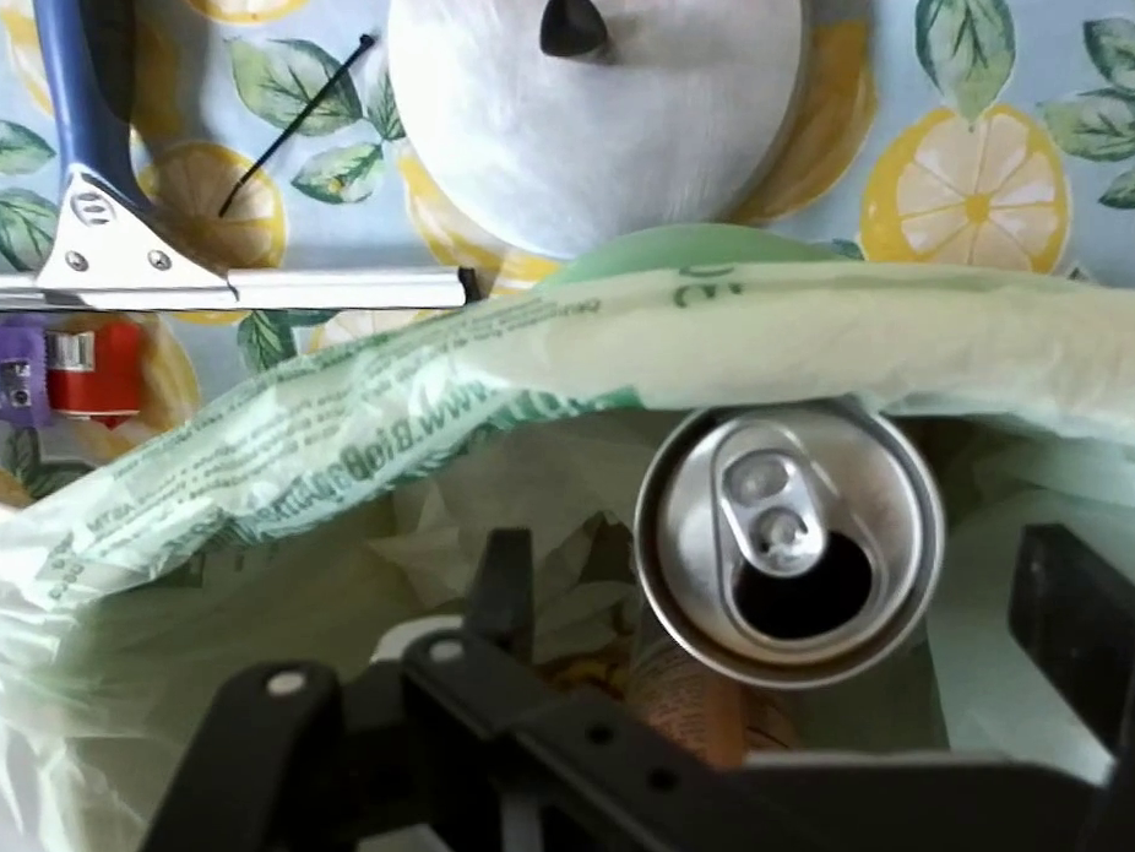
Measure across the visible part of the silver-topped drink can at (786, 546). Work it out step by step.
Physical size ≈ 5.3 cm
Opposite edges: (634, 558), (942, 535)
Size in pixels = √((942 - 634)² + (558 - 535)²) = 309 px
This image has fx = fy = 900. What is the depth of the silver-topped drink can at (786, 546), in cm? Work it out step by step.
Depth = focal length × physical size / size in pixels = 900 × 5.3 / 309 = 15.4 cm
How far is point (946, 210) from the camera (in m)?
0.331
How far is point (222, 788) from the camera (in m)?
0.090
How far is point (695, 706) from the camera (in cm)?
23.4
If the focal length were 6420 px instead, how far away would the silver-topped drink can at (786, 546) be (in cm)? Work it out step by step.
Depth = focal length × physical size / size in pixels = 6420 × 5.3 / 309 = 110.1 cm
